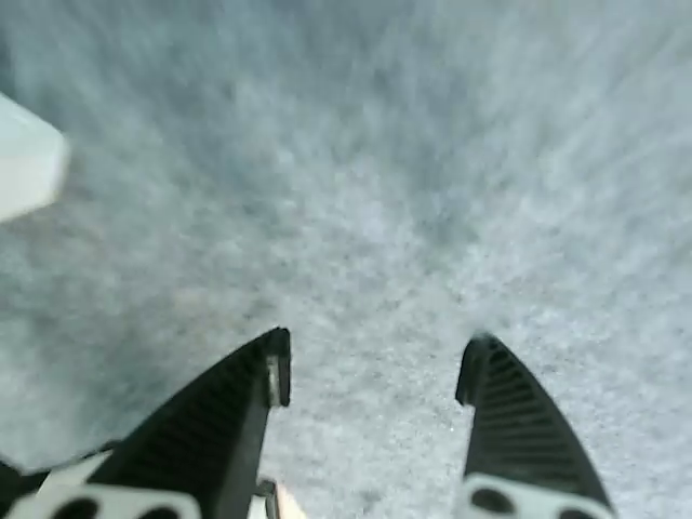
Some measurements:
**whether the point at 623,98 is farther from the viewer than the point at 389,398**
No

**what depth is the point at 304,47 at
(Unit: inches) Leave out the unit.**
4.6

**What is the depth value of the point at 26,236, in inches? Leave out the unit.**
6.0

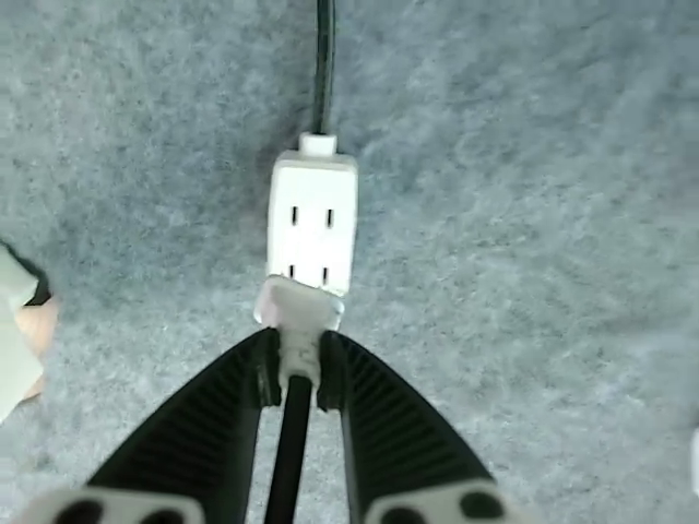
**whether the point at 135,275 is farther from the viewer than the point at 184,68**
Yes

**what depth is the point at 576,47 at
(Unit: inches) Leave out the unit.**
7.6

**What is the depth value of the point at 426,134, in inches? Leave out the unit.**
7.7

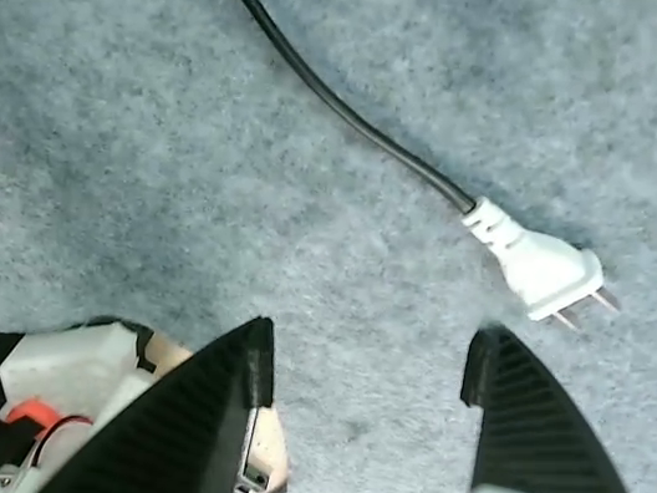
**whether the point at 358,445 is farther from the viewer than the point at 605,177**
Yes

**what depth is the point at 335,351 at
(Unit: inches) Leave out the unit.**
8.2

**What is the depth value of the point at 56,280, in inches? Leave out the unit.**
8.1

